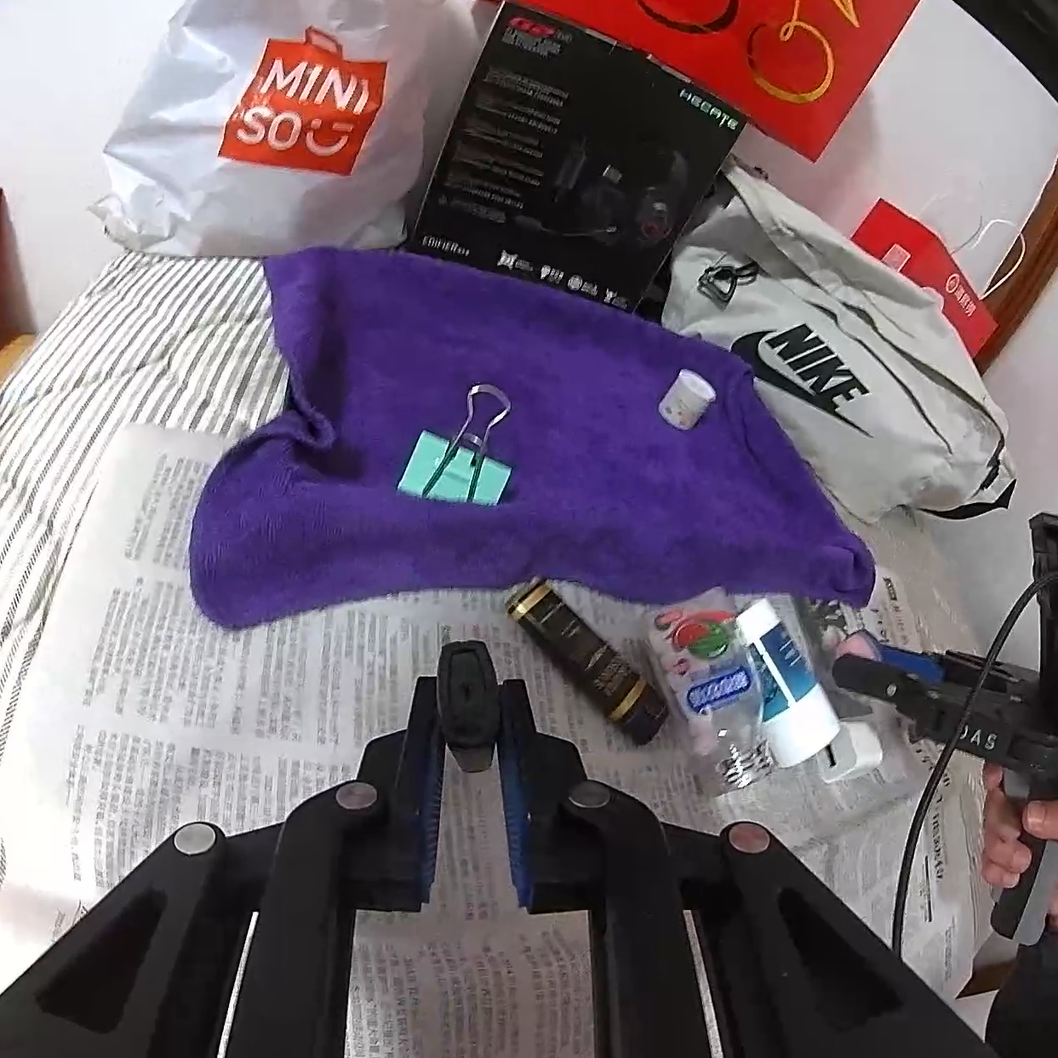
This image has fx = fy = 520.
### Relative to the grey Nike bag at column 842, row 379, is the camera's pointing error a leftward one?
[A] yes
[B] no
[A]

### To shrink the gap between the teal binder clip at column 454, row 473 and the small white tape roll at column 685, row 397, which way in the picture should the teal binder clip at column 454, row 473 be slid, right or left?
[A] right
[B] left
[A]

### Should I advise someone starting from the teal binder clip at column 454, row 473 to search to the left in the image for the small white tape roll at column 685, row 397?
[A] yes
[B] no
[B]

